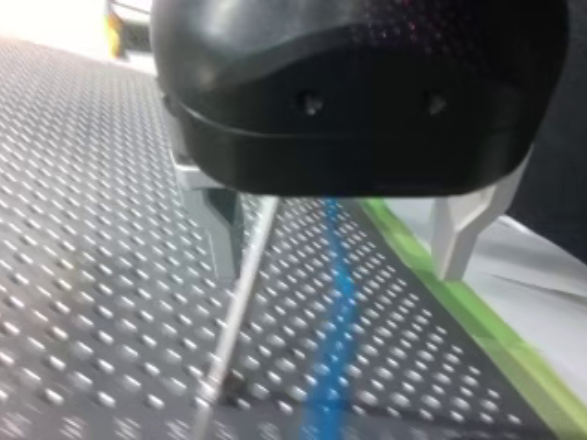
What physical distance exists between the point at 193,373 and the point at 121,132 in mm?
337

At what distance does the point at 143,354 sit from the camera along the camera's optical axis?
259mm

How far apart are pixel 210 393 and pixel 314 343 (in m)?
0.08

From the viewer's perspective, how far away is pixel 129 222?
1.226 ft

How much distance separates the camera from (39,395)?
0.22 meters

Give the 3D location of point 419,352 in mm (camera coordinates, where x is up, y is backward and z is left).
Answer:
(-82, -342, -78)

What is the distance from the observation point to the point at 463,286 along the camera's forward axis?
0.46 meters

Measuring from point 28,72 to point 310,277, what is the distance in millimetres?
422

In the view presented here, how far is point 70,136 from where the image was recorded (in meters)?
0.48

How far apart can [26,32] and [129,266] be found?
0.61 metres

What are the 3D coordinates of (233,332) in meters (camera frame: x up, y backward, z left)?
(-0.049, -0.240, 0.026)

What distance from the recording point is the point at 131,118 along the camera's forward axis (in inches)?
23.07

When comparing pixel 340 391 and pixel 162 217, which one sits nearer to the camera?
pixel 340 391

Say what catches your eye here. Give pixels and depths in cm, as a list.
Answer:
- plain post [241,294]: 23.3 cm

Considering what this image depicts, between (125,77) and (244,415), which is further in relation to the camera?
(125,77)

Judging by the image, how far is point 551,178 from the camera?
0.80 meters

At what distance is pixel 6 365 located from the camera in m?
0.23
